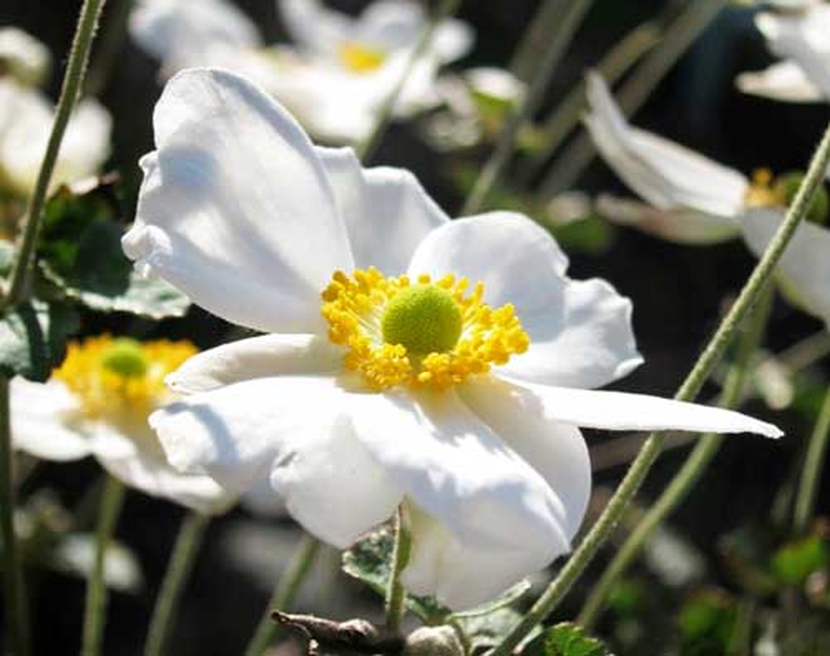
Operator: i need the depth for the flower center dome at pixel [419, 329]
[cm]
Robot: 23.2
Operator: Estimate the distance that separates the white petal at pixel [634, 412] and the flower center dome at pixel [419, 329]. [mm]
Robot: 32
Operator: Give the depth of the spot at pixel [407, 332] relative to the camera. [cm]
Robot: 23.3
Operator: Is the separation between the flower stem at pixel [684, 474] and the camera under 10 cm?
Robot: No.
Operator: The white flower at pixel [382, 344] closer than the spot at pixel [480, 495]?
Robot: No.
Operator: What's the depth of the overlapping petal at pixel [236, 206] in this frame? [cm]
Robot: 22.7
